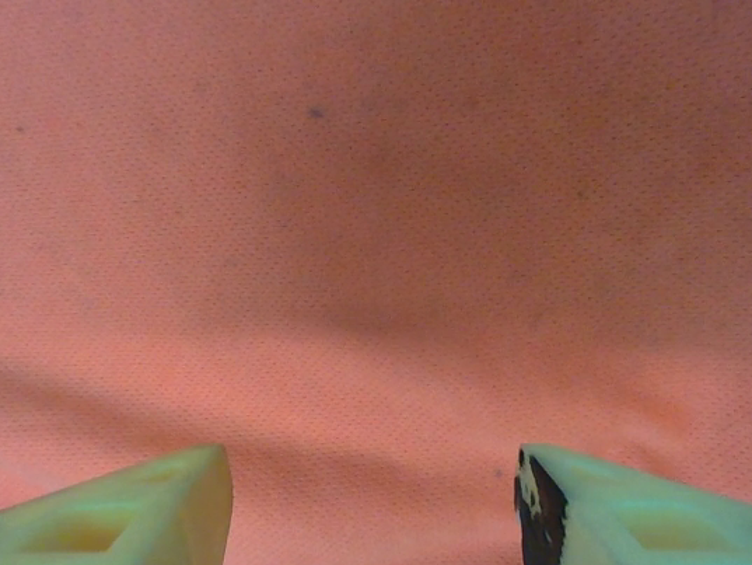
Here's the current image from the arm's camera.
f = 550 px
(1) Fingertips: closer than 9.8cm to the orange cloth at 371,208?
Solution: Yes
